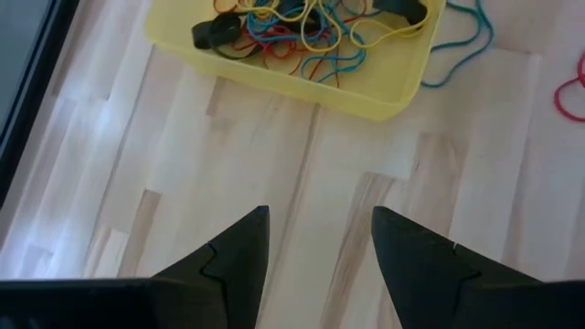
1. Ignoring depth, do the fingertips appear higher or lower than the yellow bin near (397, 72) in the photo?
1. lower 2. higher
1
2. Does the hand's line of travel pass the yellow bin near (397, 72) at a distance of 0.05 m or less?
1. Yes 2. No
2
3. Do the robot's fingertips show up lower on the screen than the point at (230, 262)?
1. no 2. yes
1
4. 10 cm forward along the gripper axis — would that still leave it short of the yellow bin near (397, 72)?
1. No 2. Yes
2
